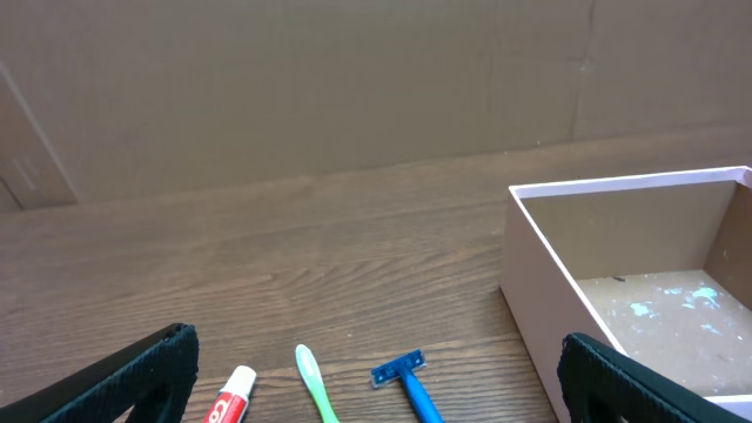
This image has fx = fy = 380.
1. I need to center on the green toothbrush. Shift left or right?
Left.
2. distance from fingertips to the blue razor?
About 19.3 cm.
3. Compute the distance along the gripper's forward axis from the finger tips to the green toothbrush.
About 14.6 cm.
